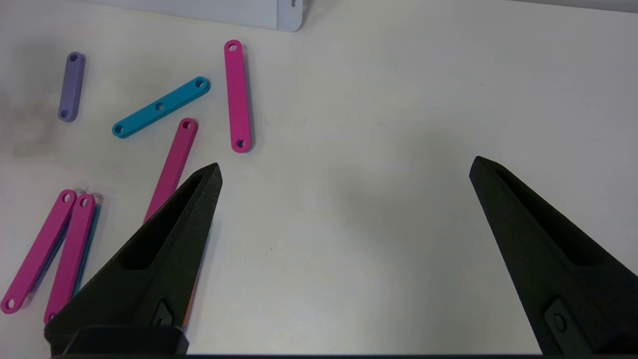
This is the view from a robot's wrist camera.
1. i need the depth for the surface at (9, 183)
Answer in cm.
~36.0 centimeters
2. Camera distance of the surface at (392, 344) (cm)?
~27.9 centimeters
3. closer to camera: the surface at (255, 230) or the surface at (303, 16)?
the surface at (255, 230)
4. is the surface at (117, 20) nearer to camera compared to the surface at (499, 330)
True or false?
false
